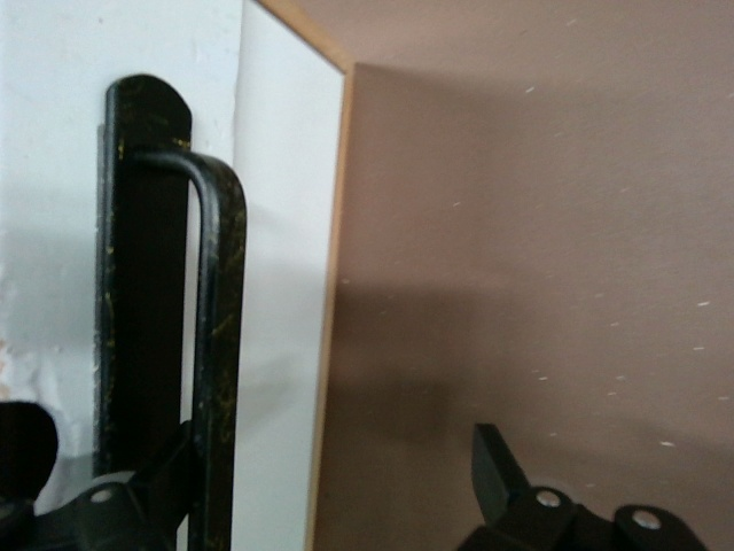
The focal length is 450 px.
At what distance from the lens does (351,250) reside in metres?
0.28

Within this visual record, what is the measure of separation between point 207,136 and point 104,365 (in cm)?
9.0

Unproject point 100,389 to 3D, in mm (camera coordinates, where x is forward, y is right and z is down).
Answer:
(132, -81, 33)

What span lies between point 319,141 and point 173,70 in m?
0.10

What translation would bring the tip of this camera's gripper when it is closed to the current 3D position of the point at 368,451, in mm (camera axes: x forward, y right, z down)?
(120, 9, 47)

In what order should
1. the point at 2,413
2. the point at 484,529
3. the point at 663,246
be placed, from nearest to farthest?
the point at 484,529 < the point at 2,413 < the point at 663,246

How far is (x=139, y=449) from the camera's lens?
0.14 meters

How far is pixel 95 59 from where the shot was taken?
0.411 ft

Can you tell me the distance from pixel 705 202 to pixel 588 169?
5.4 centimetres

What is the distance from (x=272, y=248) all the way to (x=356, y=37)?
0.15m

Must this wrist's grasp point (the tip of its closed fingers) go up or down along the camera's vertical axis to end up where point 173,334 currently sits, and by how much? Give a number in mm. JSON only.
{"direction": "up", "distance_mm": 44}

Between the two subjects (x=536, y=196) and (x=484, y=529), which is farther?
(x=536, y=196)

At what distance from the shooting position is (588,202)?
0.23 m

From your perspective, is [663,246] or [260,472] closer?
[663,246]

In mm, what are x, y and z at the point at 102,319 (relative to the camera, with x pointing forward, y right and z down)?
(131, -80, 12)

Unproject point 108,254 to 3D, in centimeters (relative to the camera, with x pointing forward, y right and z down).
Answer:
(12.9, -7.7, -0.8)

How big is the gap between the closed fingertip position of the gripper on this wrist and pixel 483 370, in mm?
116

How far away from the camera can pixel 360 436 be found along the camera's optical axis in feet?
0.94

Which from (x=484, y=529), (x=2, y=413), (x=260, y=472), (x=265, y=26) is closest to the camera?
(x=484, y=529)

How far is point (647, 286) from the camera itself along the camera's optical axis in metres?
0.22

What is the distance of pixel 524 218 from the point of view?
0.787 feet

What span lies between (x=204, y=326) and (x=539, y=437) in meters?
0.20

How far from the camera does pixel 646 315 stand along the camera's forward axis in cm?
21.9

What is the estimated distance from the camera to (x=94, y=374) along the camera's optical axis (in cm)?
13.5

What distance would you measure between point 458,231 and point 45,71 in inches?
7.71

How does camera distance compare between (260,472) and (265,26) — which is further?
(260,472)

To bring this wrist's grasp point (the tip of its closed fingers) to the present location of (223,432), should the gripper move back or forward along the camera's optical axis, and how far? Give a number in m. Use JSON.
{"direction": "back", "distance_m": 0.041}
